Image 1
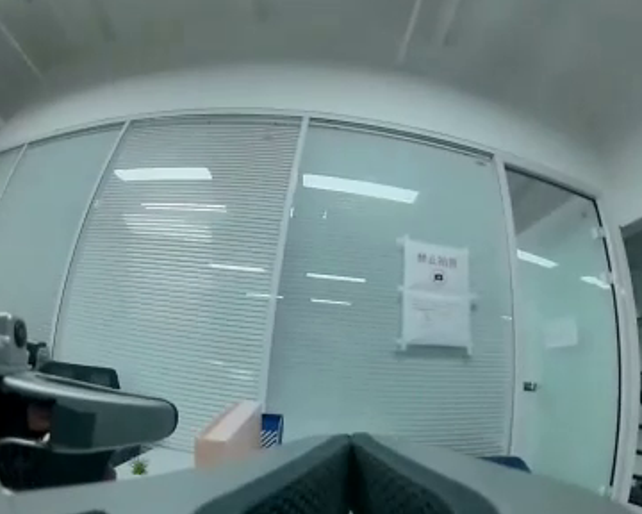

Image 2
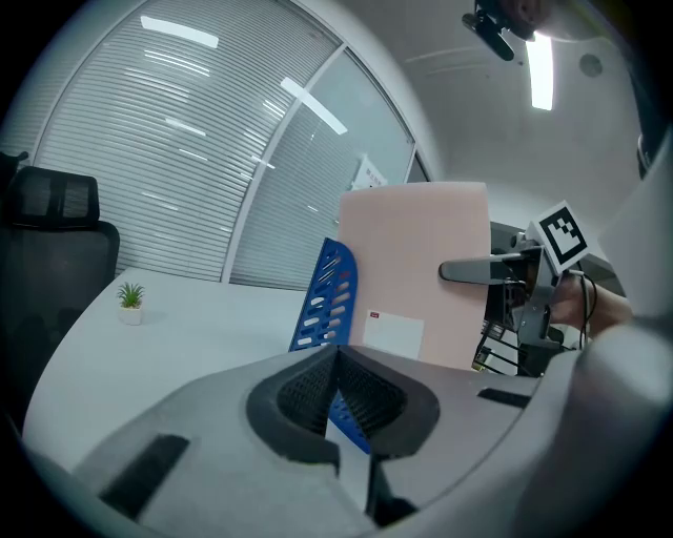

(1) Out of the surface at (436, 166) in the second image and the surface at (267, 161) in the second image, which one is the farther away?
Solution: the surface at (436, 166) in the second image
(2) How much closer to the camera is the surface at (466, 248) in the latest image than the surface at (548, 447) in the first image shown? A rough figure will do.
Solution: 2ft
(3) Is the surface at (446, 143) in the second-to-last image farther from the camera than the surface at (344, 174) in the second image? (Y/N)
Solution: Y
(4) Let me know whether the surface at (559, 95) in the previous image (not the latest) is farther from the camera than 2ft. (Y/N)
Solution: Y
